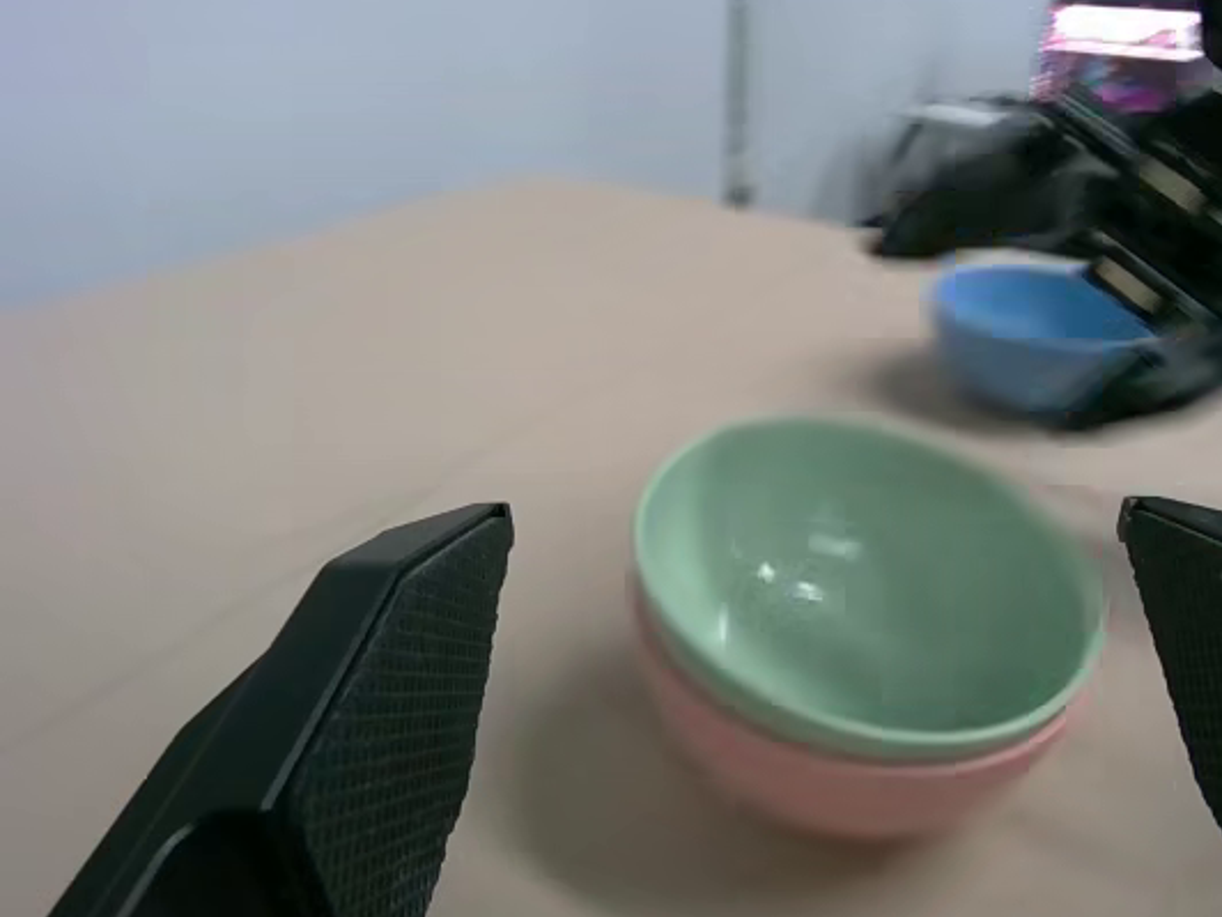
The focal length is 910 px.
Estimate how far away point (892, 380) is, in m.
0.500
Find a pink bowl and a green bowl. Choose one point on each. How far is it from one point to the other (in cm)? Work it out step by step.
Pink bowl: at (809, 791), depth ≈ 21.1 cm
Green bowl: at (864, 591), depth ≈ 29.7 cm
Gap across the image ≈ 4.2 cm
Depth gap = 29.7 - 21.1 = 8.6 cm
Distance = √(gap across the image² + depth gap²) = √(4.2² + 8.6²) = 9.6 cm
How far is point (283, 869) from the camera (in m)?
0.057
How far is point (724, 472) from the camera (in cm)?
29.4
